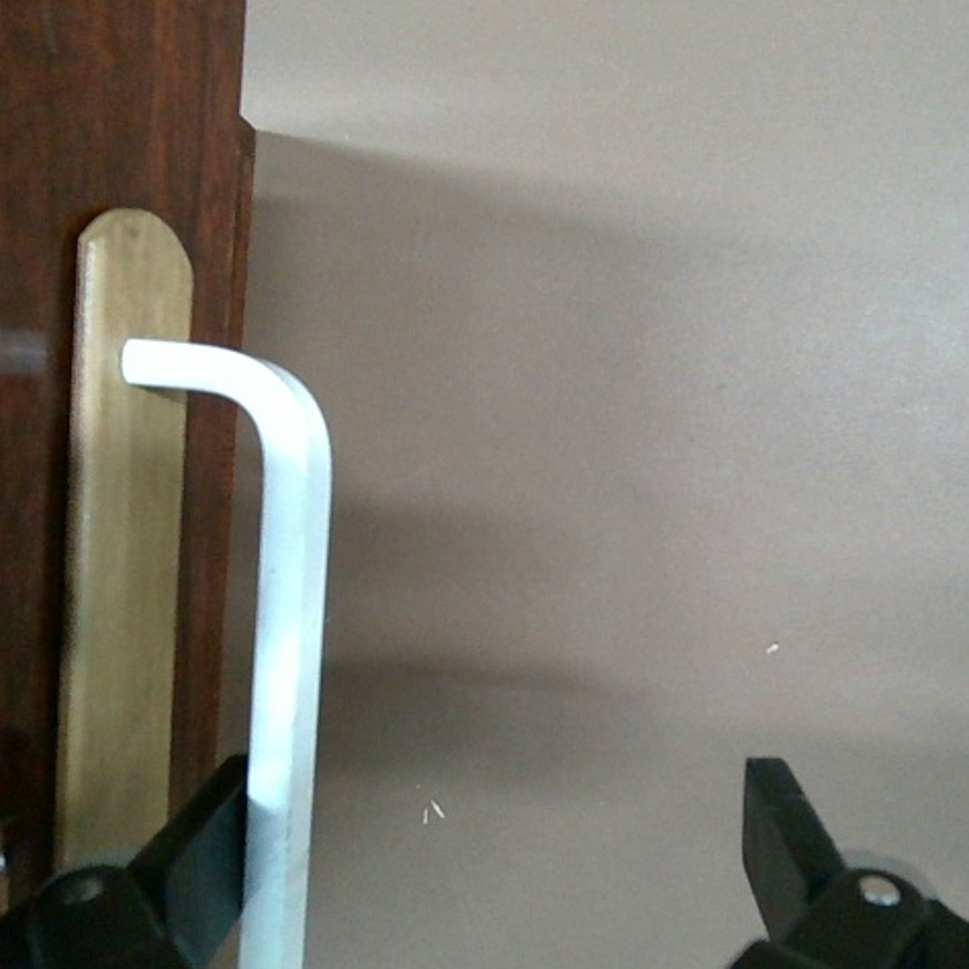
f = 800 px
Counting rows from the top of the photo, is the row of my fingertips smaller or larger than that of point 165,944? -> smaller
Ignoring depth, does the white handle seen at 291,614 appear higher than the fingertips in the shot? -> yes
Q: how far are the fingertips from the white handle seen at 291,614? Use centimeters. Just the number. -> 6.5
